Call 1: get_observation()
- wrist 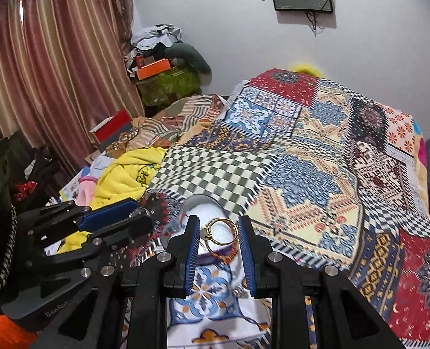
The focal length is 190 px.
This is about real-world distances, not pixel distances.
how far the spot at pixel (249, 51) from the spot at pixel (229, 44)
From the spot at pixel (249, 51) to the spot at pixel (229, 44) it is 18.2cm.
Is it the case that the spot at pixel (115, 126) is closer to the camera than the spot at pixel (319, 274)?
No
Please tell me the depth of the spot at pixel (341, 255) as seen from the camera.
The camera's distance to the spot at pixel (341, 255) comes out to 17.4cm.
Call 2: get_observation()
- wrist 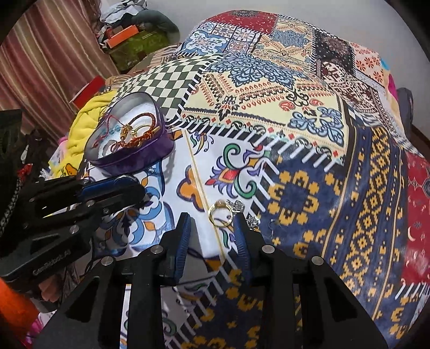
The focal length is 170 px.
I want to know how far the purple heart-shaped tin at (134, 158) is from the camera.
The purple heart-shaped tin at (134, 158) is at a depth of 14.0cm.
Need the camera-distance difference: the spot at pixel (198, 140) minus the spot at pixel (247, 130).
Measured from the camera, the spot at pixel (198, 140) sits behind the spot at pixel (247, 130) by 2.5cm.
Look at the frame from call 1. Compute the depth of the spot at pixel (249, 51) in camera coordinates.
The spot at pixel (249, 51) sits 120.0cm from the camera.
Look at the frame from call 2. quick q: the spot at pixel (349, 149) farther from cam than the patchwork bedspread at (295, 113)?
No
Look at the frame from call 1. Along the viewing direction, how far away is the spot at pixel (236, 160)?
Measured from the camera, the spot at pixel (236, 160) is 32.4cm away.
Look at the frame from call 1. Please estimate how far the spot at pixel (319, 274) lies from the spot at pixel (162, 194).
The Euclidean distance from the spot at pixel (319, 274) to the spot at pixel (162, 194) measures 29.1cm.
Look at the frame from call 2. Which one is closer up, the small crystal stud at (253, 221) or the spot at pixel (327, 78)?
When the small crystal stud at (253, 221) and the spot at pixel (327, 78) are compared by distance to the camera, the closer is the small crystal stud at (253, 221).
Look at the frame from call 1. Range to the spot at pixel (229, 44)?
The depth of the spot at pixel (229, 44) is 123.8cm.
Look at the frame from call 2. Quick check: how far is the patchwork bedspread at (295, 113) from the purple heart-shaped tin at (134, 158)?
The patchwork bedspread at (295, 113) and the purple heart-shaped tin at (134, 158) sit about 15.0cm from each other.
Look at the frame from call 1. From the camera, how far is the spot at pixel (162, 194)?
The z-distance from the camera to the spot at pixel (162, 194) is 32.0cm.
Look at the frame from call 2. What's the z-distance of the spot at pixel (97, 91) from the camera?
The z-distance from the camera to the spot at pixel (97, 91) is 84.1cm.
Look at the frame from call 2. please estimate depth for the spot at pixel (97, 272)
Seen from the camera, the spot at pixel (97, 272) lies at a depth of 5.1cm.
